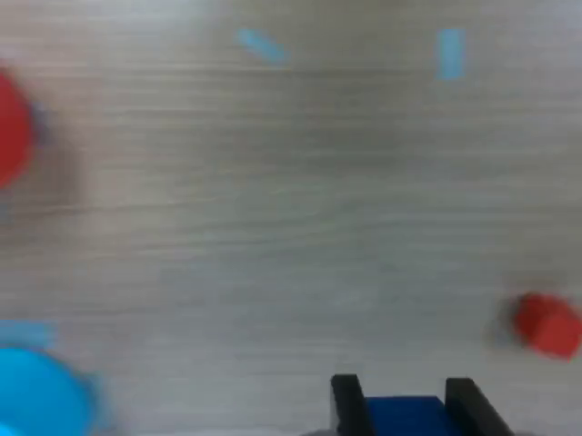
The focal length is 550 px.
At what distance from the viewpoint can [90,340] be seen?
339 millimetres

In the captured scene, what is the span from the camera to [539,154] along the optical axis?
29.2 cm

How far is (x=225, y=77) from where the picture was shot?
283 mm

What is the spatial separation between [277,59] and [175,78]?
0.053m

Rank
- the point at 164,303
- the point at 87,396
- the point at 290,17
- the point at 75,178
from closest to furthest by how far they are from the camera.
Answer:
the point at 290,17 < the point at 75,178 < the point at 164,303 < the point at 87,396

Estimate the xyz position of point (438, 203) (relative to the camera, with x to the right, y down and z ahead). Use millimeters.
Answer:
(81, -9, 302)

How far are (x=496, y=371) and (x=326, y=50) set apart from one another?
0.703 ft

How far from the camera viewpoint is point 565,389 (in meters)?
0.340

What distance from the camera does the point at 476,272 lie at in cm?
31.6

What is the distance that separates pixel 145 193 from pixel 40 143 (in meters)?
0.059

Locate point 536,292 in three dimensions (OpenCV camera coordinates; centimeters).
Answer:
(14.0, 4.2, 31.9)

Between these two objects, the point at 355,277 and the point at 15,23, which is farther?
the point at 355,277

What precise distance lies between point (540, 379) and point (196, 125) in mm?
252

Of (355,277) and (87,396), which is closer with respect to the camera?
(355,277)

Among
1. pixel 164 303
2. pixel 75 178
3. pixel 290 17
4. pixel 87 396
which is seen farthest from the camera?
pixel 87 396

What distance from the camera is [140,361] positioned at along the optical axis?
34.3 cm

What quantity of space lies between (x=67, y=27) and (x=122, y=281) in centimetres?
14.0

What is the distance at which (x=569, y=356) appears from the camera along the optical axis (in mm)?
305

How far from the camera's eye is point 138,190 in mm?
305

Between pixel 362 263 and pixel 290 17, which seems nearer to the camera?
pixel 290 17

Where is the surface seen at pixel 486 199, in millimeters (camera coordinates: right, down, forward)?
(105, -11, 301)

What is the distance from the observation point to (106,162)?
30.0cm

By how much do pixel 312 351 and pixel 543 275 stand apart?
139mm
